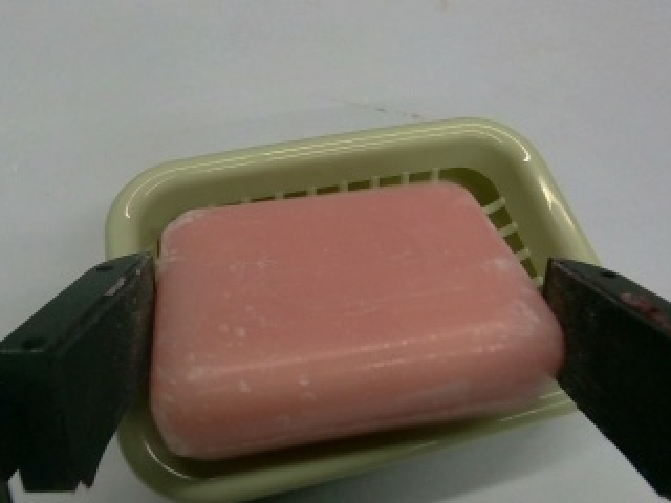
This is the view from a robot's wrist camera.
the pale green slotted soap dish at [277, 175] depth value: 12.7 centimetres
sensor-to-point at [579, 183] distance: 17.4 centimetres
depth of the point at [600, 53]: 20.7 centimetres
the point at [292, 156] z-depth: 12.6 centimetres
measured depth of the point at [401, 336]: 7.7 centimetres
